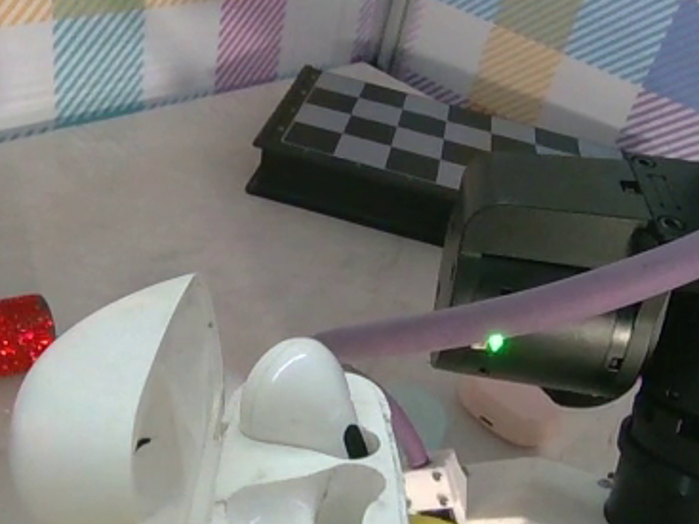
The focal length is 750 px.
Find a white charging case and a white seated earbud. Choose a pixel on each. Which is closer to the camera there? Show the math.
White charging case: pixel (147, 488), depth ~ 6.1 cm
White seated earbud: pixel (296, 393), depth ~ 8.4 cm
Depths: 6.1 < 8.4
Closer: white charging case
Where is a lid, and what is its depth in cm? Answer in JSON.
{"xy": [117, 408], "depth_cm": 6.1}
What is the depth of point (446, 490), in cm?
26.7
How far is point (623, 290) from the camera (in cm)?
15.1
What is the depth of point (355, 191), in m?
0.558
